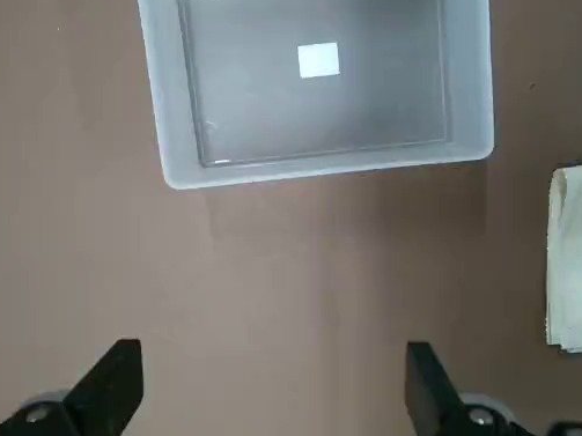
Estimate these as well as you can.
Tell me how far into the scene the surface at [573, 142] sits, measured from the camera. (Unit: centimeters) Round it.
Maybe 52 cm.
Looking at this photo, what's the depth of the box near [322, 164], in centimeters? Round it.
It's about 47 cm away.
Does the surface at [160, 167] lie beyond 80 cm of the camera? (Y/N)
N
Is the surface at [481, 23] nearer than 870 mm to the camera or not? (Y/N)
Y
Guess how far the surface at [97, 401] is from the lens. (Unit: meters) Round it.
Looks like 0.11 m.
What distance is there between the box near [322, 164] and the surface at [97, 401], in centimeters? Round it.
About 38 cm apart.
